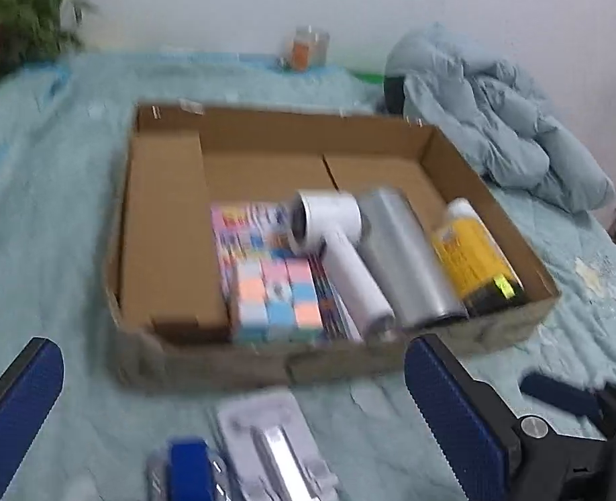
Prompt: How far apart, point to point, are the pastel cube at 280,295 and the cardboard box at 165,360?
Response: about 9.9 centimetres

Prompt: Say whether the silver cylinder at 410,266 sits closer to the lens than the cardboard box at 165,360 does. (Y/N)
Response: N

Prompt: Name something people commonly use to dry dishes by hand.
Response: A tea towel

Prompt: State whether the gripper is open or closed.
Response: The gripper is open.

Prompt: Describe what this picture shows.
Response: An open cardboard box holding a pastel cube, a white hammer-shaped item, a silver cylinder and a yellow-labelled bottle sits on a pale blue cloth, with a puffy grey-blue bundle behind it.

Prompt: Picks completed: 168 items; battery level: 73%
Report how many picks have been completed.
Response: 168 items have been picked.

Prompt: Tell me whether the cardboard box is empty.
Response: No, the cardboard box has several things in it.

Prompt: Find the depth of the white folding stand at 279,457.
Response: about 29.4 centimetres

